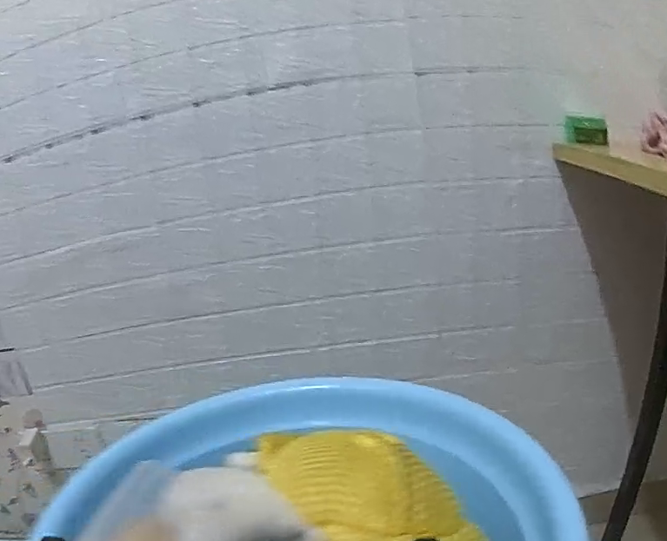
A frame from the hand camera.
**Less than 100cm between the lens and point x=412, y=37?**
yes

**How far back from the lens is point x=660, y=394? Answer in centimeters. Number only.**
72.7

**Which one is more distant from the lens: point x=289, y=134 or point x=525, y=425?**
point x=525, y=425

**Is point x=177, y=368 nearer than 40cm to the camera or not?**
no

